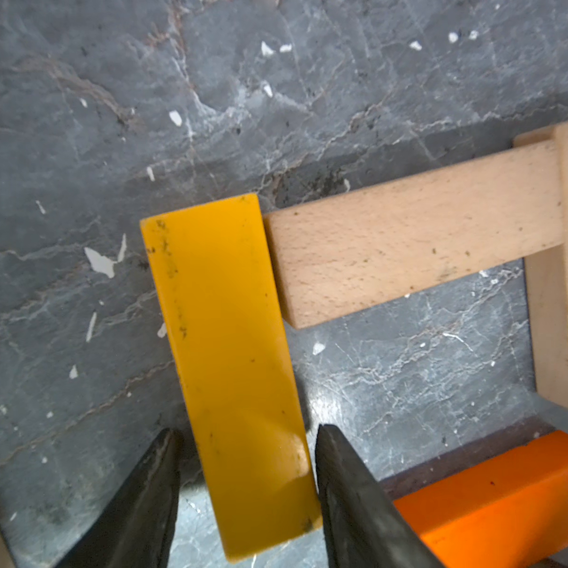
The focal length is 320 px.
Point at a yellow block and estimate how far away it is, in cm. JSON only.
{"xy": [208, 253], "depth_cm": 7.7}
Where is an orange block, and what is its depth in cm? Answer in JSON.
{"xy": [508, 511], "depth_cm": 10.2}
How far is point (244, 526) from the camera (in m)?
0.084
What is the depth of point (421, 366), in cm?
10.8
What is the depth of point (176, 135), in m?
0.087
